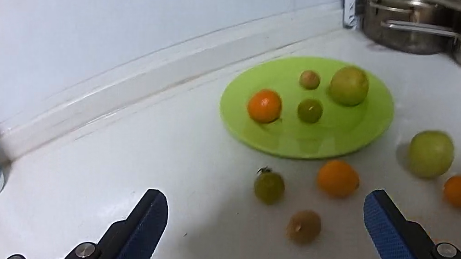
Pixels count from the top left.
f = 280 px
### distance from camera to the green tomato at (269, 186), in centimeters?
It's roughly 23.9 centimeters from the lens.

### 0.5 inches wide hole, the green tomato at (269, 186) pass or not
no

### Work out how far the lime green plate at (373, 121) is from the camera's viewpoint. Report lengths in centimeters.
Roughly 30.9 centimeters from the viewpoint.

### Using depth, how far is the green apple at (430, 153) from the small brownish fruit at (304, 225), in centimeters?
roughly 13.6 centimeters

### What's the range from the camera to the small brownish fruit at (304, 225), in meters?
0.203 meters from the camera.

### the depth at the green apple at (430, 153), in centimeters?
23.0 centimeters from the camera.

